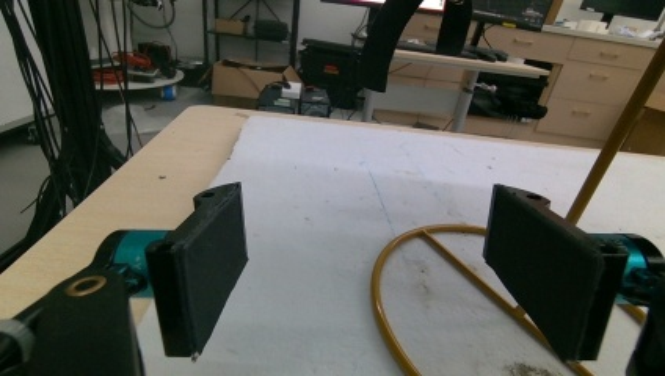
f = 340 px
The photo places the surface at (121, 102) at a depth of 2.32m.
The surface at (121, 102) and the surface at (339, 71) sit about 1.58m from each other.
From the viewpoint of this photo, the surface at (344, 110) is 2.83m away.
